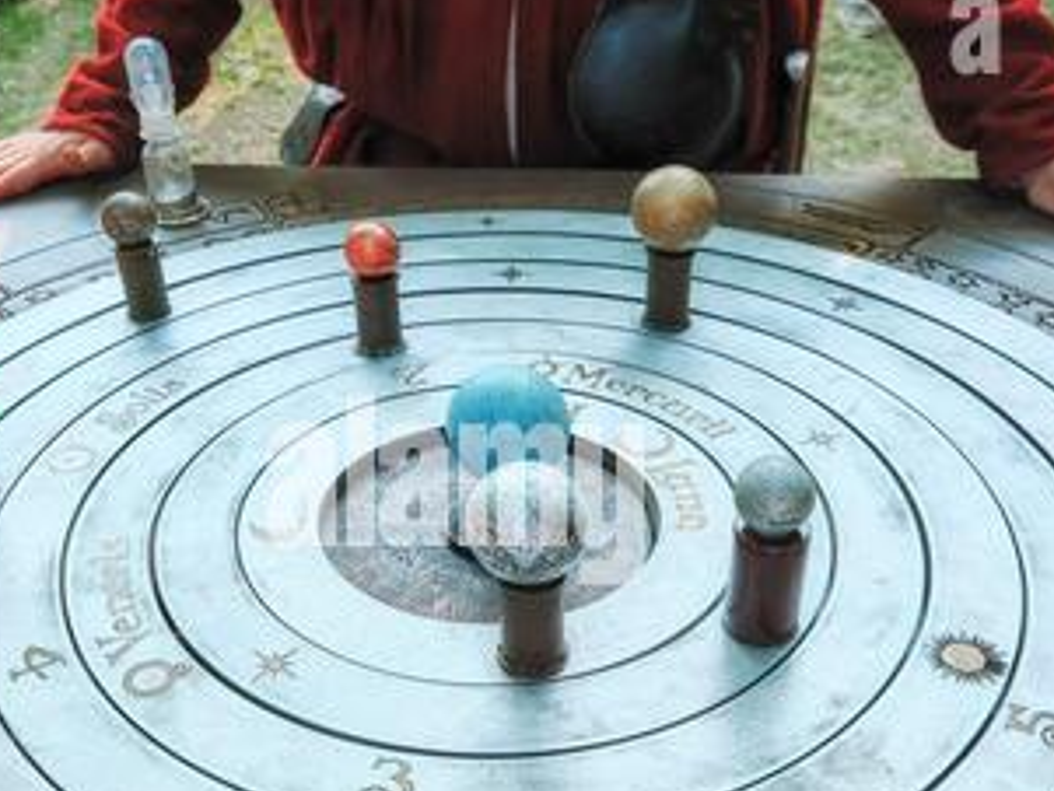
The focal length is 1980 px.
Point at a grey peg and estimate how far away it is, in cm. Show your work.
Position in the image: (527, 558)
Endpoints: (519, 463), (537, 677)
Span in pixels = √((537 - 519)² + (677 - 463)²) = 215 px
True span ≈ 12.4 cm
Depth = focal length · true span / span in pixels = 1980 · 12.4 / 215 = 114.2 cm
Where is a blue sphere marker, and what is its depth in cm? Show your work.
Position in the image: (509, 418)
Endpoints: (446, 421), (569, 418)
Span in pixels = √((569 - 446)² + (421 - 418)²) = 123 px
True span ≈ 8.2 cm
Depth = focal length · true span / span in pixels = 1980 · 8.2 / 123 = 132.0 cm
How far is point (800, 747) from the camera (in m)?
1.157
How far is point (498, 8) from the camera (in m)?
1.790
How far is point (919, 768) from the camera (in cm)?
114.1
